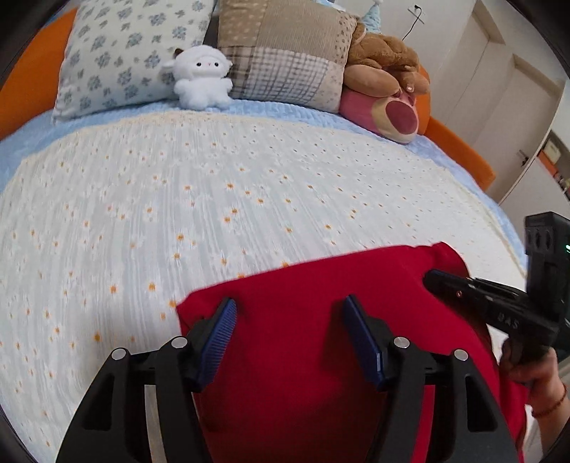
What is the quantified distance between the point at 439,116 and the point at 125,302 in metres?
2.04

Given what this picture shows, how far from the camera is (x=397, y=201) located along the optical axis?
0.30m

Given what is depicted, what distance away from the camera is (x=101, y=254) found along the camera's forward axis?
13.3 cm

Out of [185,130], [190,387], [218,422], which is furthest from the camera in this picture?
[185,130]

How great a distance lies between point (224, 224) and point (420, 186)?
393 millimetres

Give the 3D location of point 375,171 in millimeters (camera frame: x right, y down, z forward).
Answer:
(156, -128, 345)

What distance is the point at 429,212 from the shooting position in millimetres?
314

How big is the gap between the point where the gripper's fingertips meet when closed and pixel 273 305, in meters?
0.009

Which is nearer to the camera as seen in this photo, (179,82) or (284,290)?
(284,290)

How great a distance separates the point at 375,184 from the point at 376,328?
27.6 centimetres

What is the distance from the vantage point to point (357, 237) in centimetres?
21.8

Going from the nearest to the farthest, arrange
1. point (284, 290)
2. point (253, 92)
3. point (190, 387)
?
point (190, 387), point (284, 290), point (253, 92)

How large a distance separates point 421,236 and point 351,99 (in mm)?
512

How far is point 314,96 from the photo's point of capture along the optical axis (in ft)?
1.61

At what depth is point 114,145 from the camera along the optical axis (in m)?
0.21

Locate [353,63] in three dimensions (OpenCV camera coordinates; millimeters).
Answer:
(196, -531, 451)

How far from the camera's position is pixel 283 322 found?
0.13 meters

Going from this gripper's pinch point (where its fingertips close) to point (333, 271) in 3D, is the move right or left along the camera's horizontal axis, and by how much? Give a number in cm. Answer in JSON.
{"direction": "right", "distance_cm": 3.5}

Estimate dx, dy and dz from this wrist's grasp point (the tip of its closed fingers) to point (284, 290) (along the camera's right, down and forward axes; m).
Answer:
(-0.001, -0.005, 0.011)

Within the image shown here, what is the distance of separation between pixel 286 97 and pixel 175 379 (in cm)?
60.2

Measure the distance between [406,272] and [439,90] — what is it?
1.75m

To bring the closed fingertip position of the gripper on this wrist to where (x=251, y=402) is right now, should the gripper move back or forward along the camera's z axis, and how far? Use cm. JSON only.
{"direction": "back", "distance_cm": 3.3}

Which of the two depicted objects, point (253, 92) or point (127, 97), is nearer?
point (127, 97)

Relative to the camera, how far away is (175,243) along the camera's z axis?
0.16 meters

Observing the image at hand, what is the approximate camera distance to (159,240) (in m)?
0.16

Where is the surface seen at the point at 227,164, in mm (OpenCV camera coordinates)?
(-70, -95, 240)

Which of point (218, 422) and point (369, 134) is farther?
point (369, 134)
